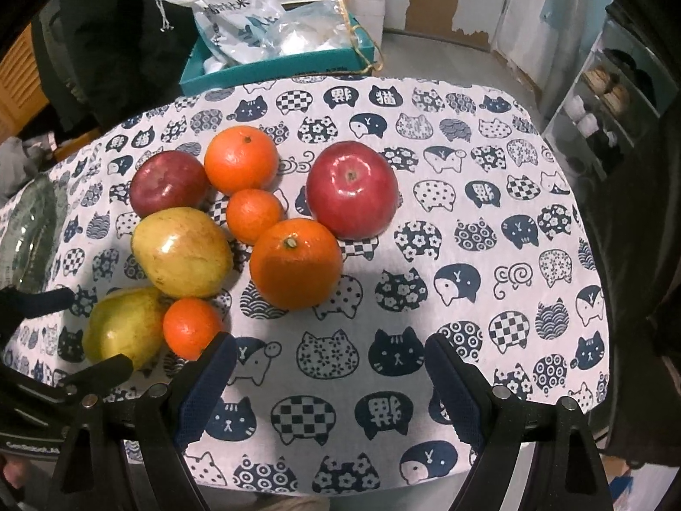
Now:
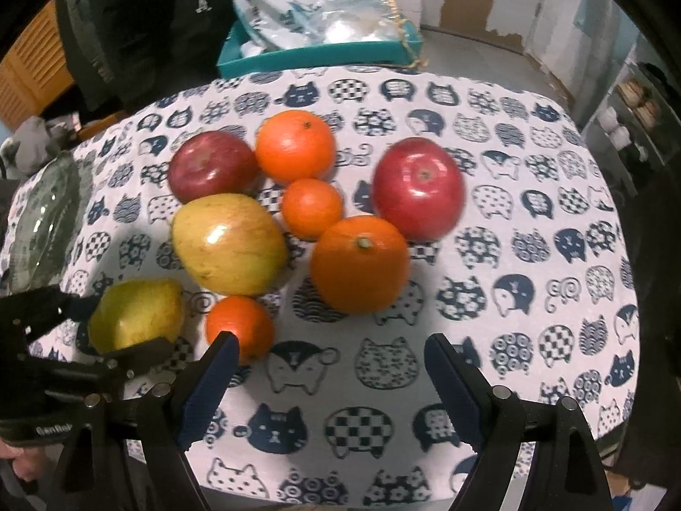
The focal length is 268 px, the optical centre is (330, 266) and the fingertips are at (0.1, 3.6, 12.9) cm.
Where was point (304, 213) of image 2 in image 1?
[244, 220]
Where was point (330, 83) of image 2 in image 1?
[277, 96]
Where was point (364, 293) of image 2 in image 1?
[297, 290]
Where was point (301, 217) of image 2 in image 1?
[242, 224]
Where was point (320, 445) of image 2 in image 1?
[267, 432]
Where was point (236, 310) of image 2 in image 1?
[187, 310]
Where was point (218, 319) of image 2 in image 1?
[173, 318]
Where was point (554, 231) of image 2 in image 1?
[502, 218]
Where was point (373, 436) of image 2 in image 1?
[317, 423]
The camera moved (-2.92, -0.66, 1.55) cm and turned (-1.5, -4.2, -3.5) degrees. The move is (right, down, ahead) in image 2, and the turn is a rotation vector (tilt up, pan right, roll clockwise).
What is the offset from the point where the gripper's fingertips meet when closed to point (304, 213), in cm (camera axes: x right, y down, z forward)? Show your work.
Match in image 1: (244, 220)
Lens distortion: too large to triangulate
Depth ≈ 17.6 cm
Right of the camera ≈ -1.8 cm
Down from the camera ≈ -3.6 cm
From the fingertips = (right, down, depth) − fingertips = (-1.8, -3.6, 17.6) − (0.1, 3.6, 12.9) = (-1.9, -7.2, 4.7) cm
Between the fingers? no
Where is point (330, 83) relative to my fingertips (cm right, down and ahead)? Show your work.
Match in image 1: (277, 96)
Lens distortion: too large to triangulate
Depth ≈ 23.9 cm
Right of the camera ≈ 0.0 cm
Down from the camera ≈ -19.6 cm
From the fingertips = (right, down, depth) − fingertips = (0.0, -19.6, 23.9) − (0.1, 3.6, 12.9) = (-0.1, -23.2, 11.0) cm
Between the fingers? no
